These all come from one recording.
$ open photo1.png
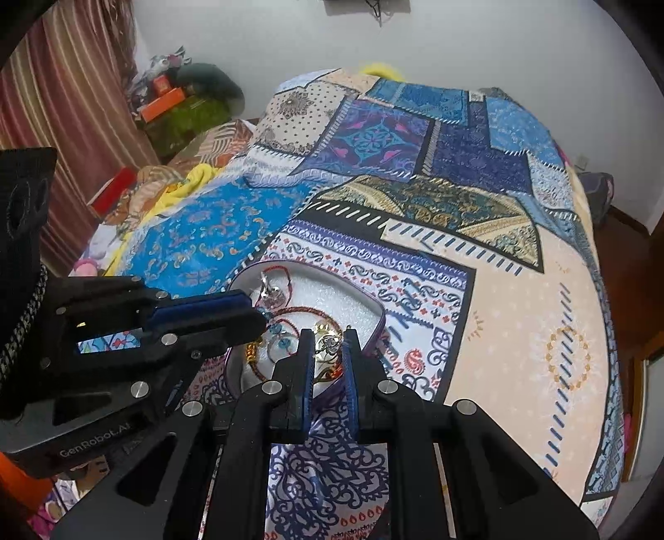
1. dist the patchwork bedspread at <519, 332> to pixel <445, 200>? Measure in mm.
153 mm
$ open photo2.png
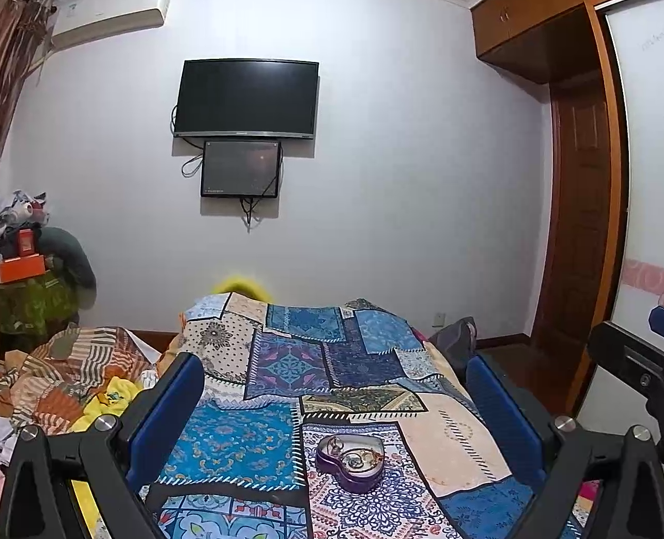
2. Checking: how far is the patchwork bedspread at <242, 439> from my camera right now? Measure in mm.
438 mm
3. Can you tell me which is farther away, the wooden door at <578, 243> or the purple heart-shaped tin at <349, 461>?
the wooden door
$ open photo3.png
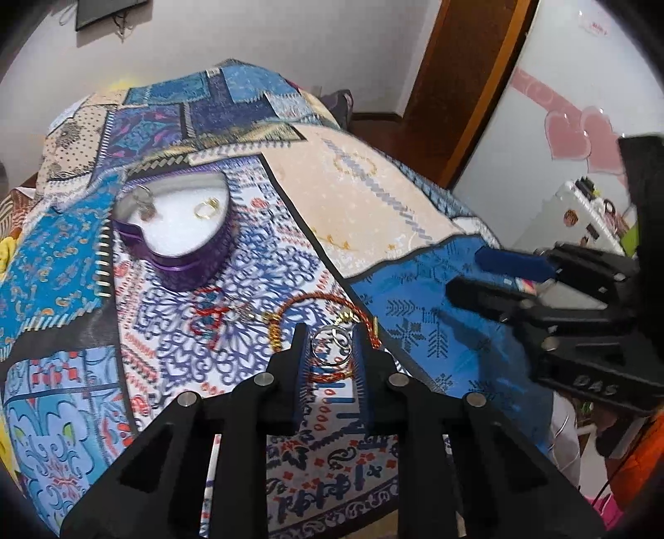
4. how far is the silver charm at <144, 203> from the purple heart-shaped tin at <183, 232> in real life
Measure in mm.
51 mm
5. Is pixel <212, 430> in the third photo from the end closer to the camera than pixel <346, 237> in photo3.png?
yes
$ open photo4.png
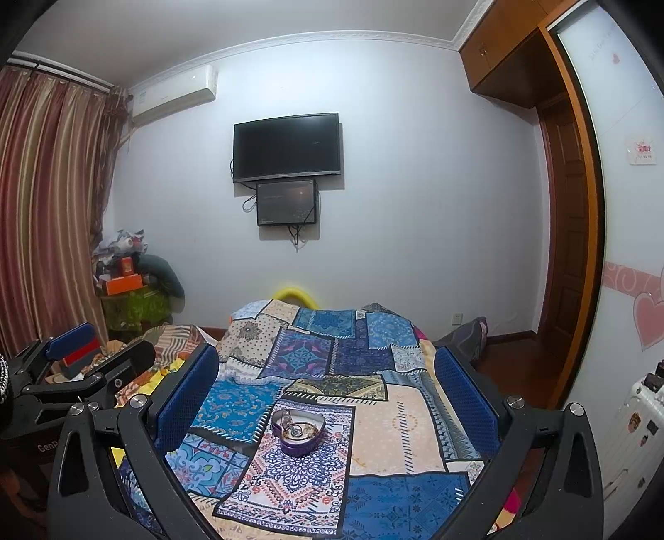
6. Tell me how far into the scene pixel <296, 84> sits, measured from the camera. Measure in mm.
1477 mm
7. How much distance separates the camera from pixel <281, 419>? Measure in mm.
420 mm
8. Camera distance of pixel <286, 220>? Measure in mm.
1605 mm
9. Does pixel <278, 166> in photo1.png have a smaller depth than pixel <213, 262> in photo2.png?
yes
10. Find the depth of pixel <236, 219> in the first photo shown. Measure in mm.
280 mm
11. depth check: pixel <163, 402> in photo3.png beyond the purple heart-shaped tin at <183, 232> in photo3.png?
no
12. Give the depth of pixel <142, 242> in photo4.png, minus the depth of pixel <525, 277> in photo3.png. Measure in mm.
1583 mm
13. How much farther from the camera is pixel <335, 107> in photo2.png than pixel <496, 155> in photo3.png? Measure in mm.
687 mm
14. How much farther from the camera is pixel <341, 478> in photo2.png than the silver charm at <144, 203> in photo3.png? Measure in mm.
200 mm
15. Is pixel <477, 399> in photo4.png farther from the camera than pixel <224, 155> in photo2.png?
no
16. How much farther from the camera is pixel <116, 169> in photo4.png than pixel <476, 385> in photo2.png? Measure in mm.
1576 mm
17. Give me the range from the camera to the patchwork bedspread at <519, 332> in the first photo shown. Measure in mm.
147 mm
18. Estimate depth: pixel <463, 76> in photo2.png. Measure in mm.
1639 mm
